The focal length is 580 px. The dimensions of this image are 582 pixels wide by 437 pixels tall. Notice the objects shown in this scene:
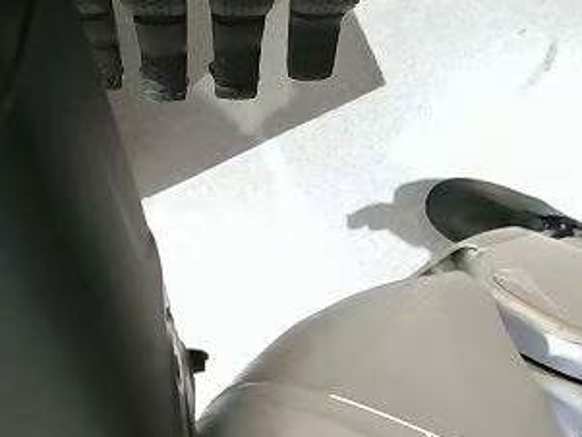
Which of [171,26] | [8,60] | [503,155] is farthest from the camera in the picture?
[503,155]

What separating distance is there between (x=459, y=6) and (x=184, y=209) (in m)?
0.414

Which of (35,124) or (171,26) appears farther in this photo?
(171,26)

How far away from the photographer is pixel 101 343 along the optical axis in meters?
0.071

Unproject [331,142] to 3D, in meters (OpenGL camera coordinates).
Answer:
(0.045, 0.093, -0.712)

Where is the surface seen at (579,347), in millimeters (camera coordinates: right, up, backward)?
(122, -55, -278)

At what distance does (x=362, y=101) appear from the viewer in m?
0.704

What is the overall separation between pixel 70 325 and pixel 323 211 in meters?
0.644

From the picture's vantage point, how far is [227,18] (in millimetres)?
150

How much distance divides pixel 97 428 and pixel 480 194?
1.891ft

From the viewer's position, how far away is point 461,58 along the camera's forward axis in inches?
26.52

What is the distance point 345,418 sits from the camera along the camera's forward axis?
0.121m

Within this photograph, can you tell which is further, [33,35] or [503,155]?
[503,155]

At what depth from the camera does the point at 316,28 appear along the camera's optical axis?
156 millimetres

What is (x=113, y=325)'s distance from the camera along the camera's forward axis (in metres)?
0.072

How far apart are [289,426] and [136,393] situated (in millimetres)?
44

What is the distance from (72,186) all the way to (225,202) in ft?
2.287

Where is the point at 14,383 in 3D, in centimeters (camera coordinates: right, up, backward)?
(-3.4, -2.0, -6.7)

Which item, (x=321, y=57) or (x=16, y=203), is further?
(x=321, y=57)

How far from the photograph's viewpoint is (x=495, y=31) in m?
0.665

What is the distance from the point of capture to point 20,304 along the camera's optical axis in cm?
6.0

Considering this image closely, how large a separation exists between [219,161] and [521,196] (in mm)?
355

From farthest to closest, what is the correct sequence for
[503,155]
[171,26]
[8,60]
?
[503,155], [171,26], [8,60]
